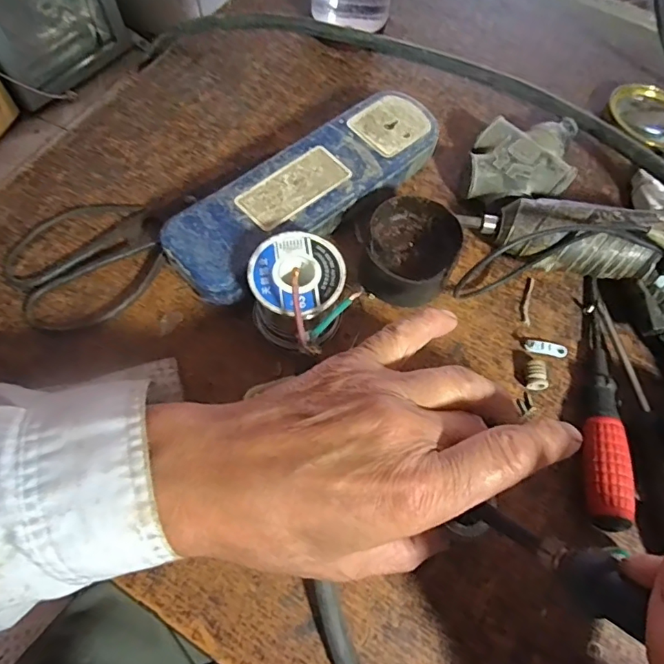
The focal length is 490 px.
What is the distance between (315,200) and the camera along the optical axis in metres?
0.306

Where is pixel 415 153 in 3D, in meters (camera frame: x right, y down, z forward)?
(0.057, -0.121, 0.330)

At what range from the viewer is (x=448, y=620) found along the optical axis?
24.2 cm

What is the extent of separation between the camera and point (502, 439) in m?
0.190

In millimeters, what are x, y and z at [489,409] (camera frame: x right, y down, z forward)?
(73, 36, 225)

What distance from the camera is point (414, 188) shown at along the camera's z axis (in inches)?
13.90

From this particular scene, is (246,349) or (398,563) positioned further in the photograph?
(246,349)

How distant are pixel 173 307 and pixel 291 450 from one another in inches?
6.19

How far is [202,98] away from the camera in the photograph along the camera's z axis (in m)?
0.378

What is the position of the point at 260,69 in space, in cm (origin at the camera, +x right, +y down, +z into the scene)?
(-5.8, -21.3, 39.5)

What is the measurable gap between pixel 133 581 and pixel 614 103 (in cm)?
46.4

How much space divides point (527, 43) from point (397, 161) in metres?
0.223

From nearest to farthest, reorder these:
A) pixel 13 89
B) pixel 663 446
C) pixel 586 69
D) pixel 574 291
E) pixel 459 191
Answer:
pixel 663 446 → pixel 574 291 → pixel 459 191 → pixel 586 69 → pixel 13 89

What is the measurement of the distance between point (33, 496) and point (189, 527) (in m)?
0.059

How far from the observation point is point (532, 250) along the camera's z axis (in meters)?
0.303

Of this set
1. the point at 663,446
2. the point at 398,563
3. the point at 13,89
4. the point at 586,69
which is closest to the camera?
the point at 398,563

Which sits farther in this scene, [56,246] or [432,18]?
[432,18]

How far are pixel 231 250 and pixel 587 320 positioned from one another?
22.9 cm

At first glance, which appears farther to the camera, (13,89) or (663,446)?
(13,89)

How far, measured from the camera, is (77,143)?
35.1 cm

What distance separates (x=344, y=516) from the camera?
7.06 inches

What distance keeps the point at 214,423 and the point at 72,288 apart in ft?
0.545

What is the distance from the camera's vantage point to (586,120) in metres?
0.354
